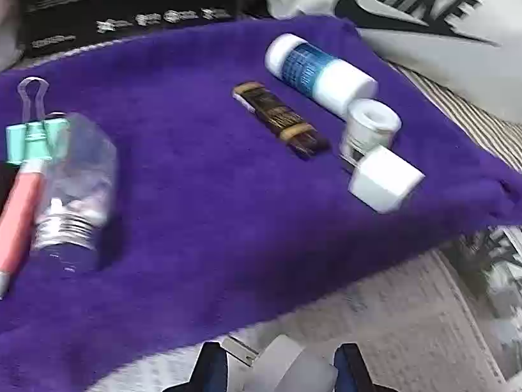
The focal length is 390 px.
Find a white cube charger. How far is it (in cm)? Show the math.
Location: (383, 178)
Edges: (366, 204), (400, 158)
Apparent size = sqrt((400 - 366)**2 + (204 - 158)**2) = 57 px
Real size ~ 3.1 cm
Depth = focal length * real size / apparent size = 390 * 3.1 / 57 = 21.2 cm
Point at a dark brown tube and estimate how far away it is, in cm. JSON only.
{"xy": [279, 118], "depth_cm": 23.2}
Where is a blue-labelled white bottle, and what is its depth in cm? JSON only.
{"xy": [317, 72], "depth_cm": 23.7}
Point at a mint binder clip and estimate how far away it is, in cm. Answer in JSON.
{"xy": [32, 132], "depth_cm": 19.5}
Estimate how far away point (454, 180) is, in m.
0.207
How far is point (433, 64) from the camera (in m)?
0.296
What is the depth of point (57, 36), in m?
0.275
